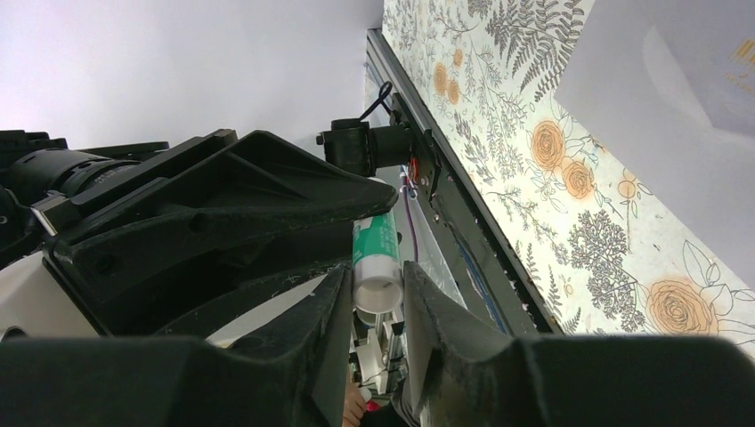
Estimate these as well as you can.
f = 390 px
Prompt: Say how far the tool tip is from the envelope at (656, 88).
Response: Around 18.5 cm

